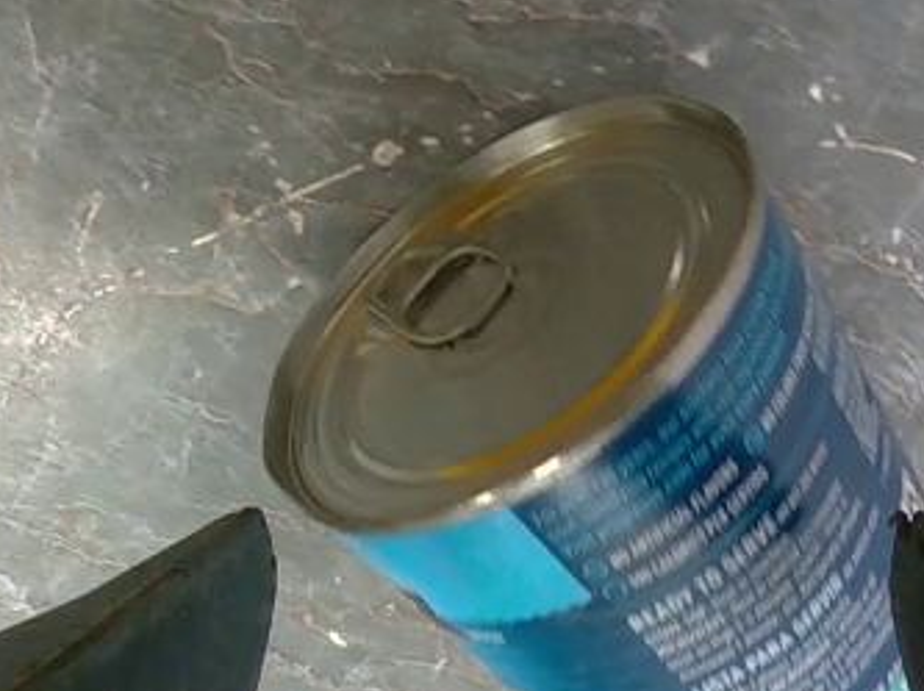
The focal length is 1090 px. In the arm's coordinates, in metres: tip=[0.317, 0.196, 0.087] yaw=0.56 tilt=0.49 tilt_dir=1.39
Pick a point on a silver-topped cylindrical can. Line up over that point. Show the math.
Silver-topped cylindrical can: pixel (575, 401)
Where the gripper would land: (577, 547)
Error right in the image ≈ -0.001 m
Error up in the image ≈ 0.025 m
Image right, in the arm's axes = (cos(yaw), sin(yaw)) = (cos(0.56), sin(0.56)) = (0.847, 0.531)
Image up, in the arm's axes = (-sin(yaw), cos(yaw)) = (-0.531, 0.847)
Move = error right * image right + error up * image up = -0.001 * (0.847, 0.531) + 0.025 * (-0.531, 0.847) = (-0.014, 0.021) m
New position = tip + move = (0.317, 0.196) + (-0.014, 0.021) = (0.303, 0.217) m
Length of the move = sqrt((-0.014)^2 + 0.021^2) = 0.025 m
Already lined up (within 0.02 m)? 0.025 >= 0.02, so no
